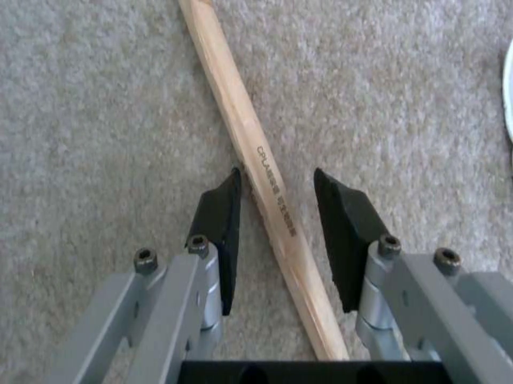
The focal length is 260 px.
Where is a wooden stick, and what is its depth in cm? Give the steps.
Pixel: (293, 252)
Edges: (251, 184), (279, 173)
Size in pixels = sqrt((279 - 251)^2 + (184 - 173)^2) = 30 px
Real size: about 1.5 cm
Depth = focal length * real size / size in pixels = 260 * 1.5 / 30 = 13.0 cm
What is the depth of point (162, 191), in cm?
12.2
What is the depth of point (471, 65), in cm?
16.5
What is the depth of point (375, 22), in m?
0.15
